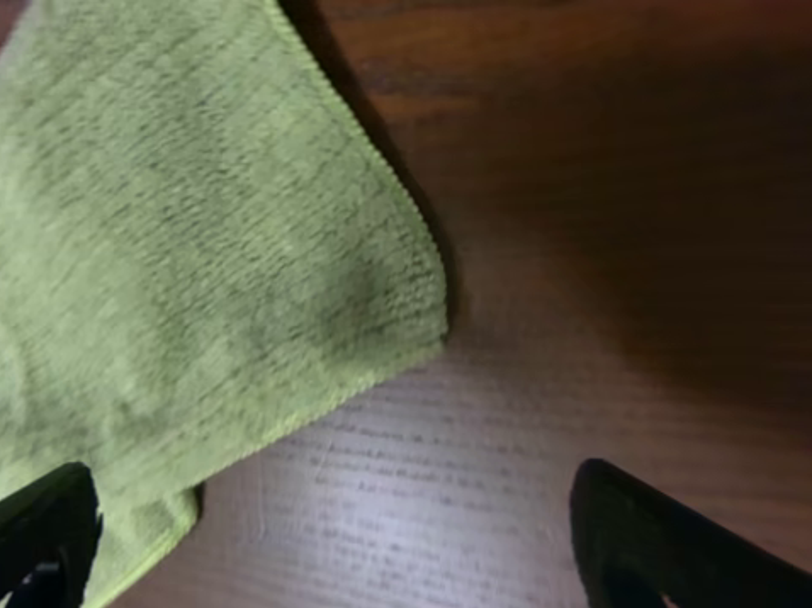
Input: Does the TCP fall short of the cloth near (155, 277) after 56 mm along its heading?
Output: yes
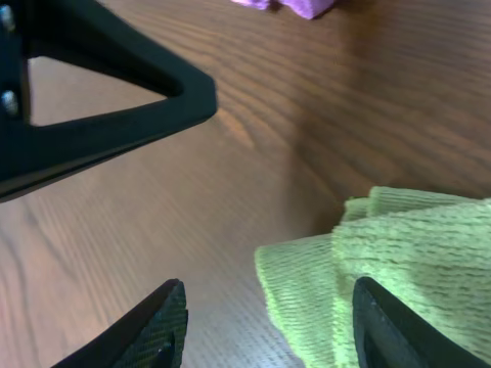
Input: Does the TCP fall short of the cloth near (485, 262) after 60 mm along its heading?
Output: no
